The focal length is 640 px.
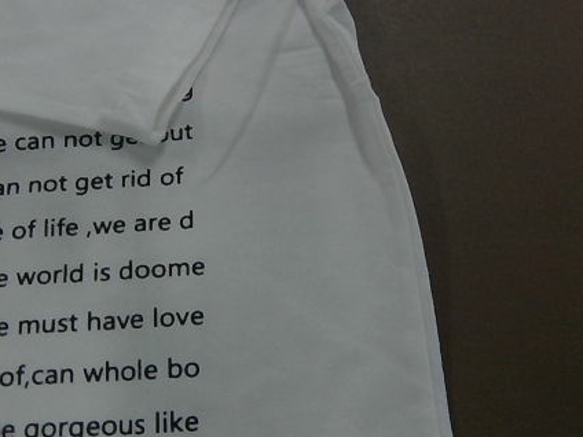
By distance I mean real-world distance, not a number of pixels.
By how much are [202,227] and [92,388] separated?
3.38 inches

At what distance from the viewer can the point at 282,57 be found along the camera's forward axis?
321mm

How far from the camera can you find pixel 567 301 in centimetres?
29.2

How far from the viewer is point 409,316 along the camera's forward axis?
0.938 ft

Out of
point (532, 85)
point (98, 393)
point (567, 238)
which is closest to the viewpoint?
point (98, 393)

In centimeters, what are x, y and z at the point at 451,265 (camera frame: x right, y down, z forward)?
(7.3, 2.1, 29.6)

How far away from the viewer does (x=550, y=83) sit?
320 mm

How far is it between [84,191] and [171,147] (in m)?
0.05

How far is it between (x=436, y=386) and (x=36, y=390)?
17.4cm

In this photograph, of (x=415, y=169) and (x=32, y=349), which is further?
(x=415, y=169)

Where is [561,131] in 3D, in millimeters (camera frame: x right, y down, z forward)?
(130, -42, 314)

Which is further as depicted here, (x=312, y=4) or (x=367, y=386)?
(x=312, y=4)

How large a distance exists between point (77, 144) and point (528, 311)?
22.4 cm

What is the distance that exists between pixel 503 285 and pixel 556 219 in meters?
0.04

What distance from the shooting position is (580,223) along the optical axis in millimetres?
302

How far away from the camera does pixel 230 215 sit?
0.30 meters

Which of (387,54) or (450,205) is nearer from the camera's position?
(450,205)

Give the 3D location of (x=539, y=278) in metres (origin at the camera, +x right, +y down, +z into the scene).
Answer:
(0.111, 0.027, 0.295)

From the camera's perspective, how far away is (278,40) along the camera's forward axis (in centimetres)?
32.3

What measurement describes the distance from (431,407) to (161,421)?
0.378ft

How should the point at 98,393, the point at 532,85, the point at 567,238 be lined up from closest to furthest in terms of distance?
1. the point at 98,393
2. the point at 567,238
3. the point at 532,85

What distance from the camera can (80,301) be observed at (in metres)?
0.28

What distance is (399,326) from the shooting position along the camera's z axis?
0.28 metres
